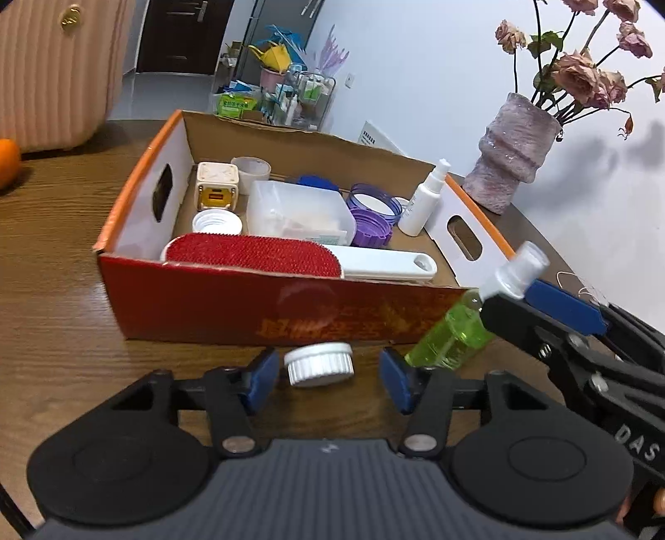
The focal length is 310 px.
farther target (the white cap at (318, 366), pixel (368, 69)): Pixel (368, 69)
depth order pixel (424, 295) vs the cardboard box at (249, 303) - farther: Pixel (424, 295)
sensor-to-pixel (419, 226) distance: 0.353 m
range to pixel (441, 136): 0.973 m
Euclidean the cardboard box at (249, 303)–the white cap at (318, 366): 0.049 m
